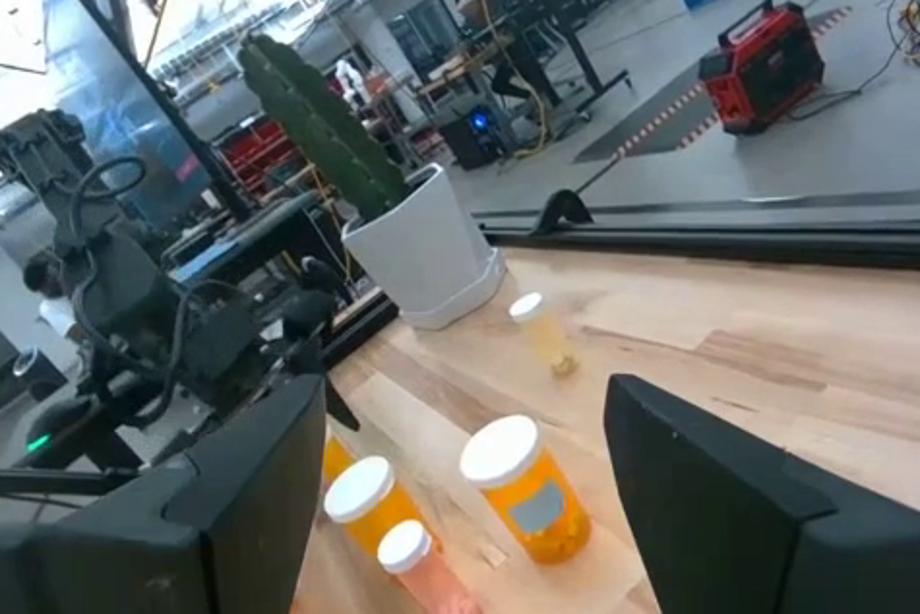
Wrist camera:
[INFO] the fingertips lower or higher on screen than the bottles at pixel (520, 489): higher
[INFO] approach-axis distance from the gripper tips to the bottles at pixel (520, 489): 6.2 inches
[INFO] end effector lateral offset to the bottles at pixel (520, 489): 1.9 inches to the right
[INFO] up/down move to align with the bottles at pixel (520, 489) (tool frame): 5.8 inches down
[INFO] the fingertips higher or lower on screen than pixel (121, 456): higher
